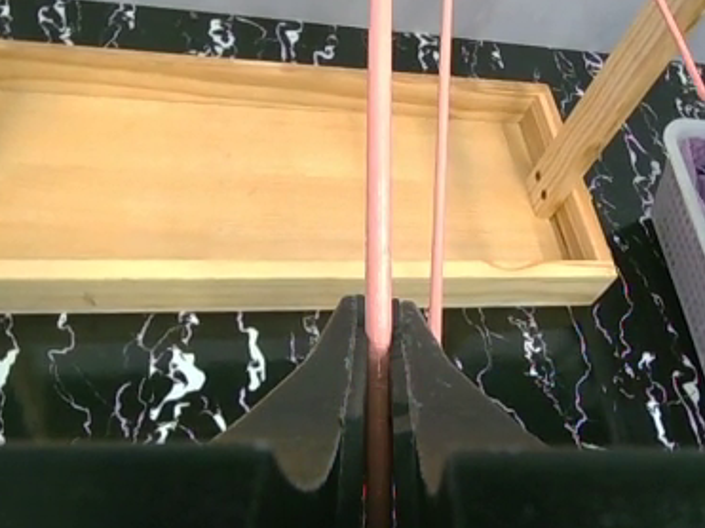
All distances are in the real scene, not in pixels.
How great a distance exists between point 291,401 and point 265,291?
499mm

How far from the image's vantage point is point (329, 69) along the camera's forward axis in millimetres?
710

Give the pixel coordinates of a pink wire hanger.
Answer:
(377,37)

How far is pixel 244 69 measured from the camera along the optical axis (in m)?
0.688

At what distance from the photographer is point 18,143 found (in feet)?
2.092

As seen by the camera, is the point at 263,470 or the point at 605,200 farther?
the point at 605,200

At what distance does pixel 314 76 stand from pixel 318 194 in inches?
4.70

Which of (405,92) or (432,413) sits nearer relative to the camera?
(432,413)

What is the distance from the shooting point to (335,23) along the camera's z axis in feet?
2.685

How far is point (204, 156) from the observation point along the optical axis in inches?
26.46

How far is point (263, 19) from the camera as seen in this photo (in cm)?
79.8

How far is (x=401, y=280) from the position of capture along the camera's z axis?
597mm

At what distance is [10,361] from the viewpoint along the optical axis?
547 mm

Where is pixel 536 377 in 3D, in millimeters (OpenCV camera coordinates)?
(158, 96, 633)

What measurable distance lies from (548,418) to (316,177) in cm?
29.5

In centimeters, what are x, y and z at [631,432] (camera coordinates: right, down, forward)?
(23.7, 14.2, 62.4)

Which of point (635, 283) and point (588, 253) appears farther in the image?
point (635, 283)

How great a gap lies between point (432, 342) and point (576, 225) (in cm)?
60.8
